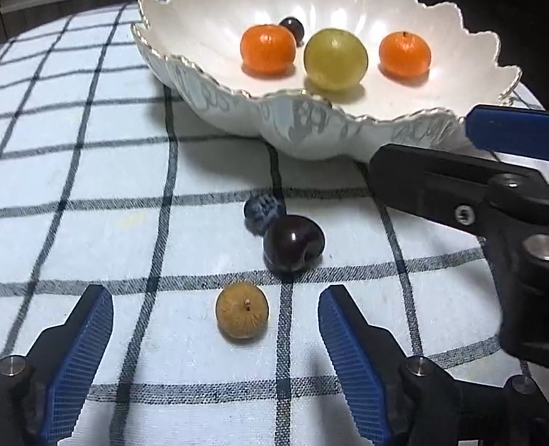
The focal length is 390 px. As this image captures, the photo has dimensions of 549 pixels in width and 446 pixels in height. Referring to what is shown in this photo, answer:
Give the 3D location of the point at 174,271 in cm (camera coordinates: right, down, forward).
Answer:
(-4.6, 2.3, 17.4)

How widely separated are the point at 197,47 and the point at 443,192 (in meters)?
0.257

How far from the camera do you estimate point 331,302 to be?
4.39 inches

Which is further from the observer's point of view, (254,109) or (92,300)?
(254,109)

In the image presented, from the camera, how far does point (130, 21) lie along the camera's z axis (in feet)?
1.151

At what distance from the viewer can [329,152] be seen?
7.58 inches

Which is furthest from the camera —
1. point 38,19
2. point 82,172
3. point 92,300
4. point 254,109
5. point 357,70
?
point 38,19

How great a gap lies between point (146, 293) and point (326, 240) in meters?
0.093

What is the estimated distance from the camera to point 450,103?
26.5 centimetres

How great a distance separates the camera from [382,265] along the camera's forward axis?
0.189 metres

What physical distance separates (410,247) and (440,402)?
134 millimetres

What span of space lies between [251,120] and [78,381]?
144mm

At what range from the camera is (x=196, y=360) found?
0.483 feet

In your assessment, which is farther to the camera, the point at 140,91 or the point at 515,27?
the point at 515,27

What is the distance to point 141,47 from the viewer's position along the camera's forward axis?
19.7cm

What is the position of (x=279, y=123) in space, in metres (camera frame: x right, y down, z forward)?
(0.003, -0.046, 0.174)

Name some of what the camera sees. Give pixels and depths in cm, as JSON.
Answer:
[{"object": "checked cloth", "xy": [70, 155], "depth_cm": 21.5}, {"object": "blueberry", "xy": [265, 209], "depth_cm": 18.9}, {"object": "tan round fruit", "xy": [241, 310], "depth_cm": 14.4}, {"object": "green fruit", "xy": [336, 59], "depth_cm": 24.5}, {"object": "dark cherry", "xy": [294, 245], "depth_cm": 16.9}, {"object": "white scalloped bowl", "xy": [307, 136], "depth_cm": 17.8}]

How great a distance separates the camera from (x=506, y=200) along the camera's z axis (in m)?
0.070
